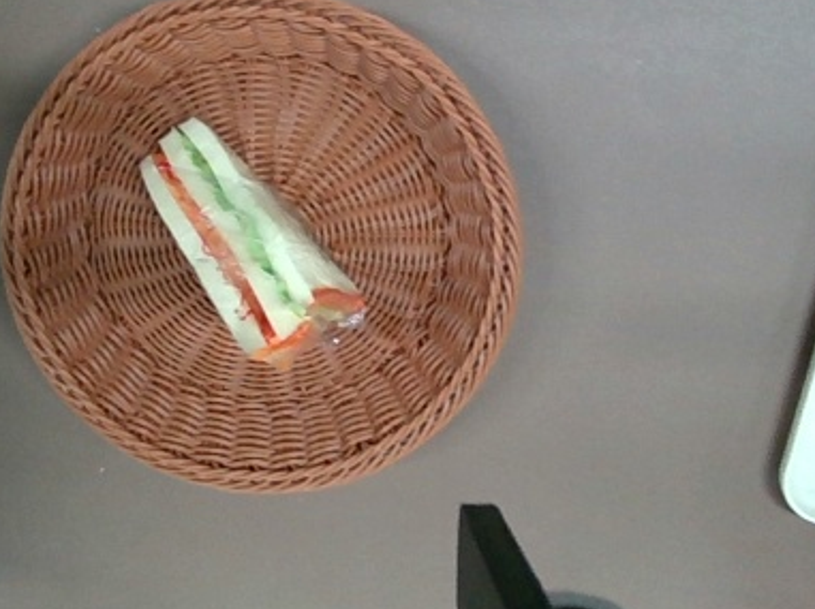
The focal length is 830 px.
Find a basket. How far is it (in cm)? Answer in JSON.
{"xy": [75, 306], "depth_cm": 50.3}
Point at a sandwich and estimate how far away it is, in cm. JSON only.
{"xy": [251, 236], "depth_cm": 42.4}
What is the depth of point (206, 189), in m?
0.45
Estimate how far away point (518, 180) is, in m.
0.51
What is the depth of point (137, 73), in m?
0.47
